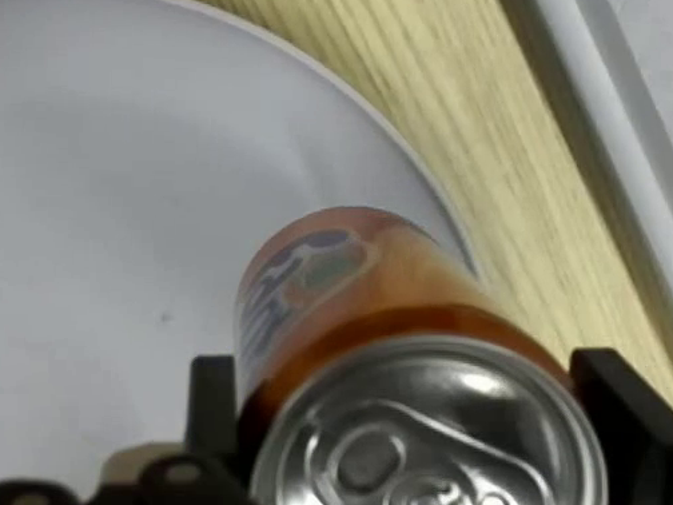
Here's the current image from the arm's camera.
> In this picture, how far from the camera is the spot at pixel (180,295) in mm?
around 298 mm
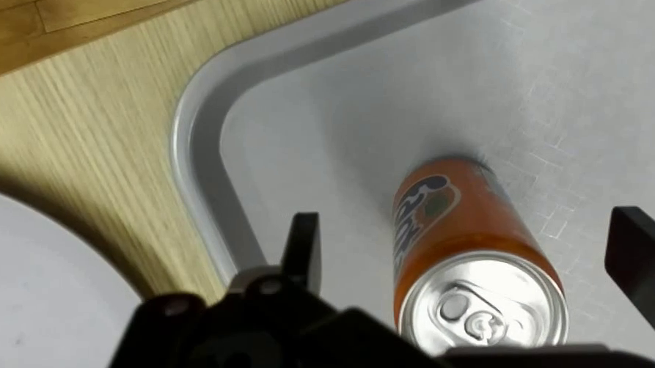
> In this picture, how far from the camera is the spot at pixel (364,300) in mm?
around 292 mm
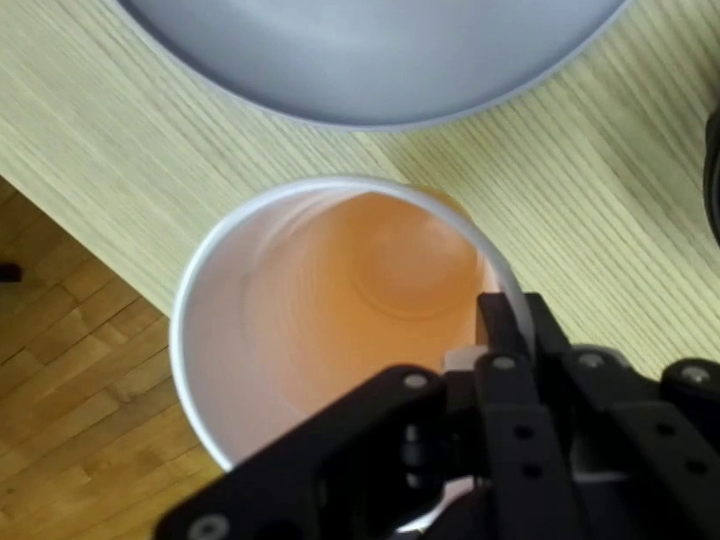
> In this picture, how far from the camera is the spot at pixel (487,86) in mm?
around 272 mm
